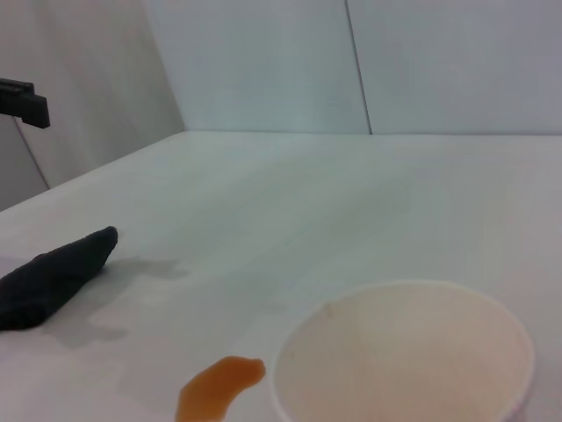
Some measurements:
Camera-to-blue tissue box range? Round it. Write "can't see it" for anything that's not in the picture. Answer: can't see it
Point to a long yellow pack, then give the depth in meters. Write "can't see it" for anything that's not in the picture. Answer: can't see it
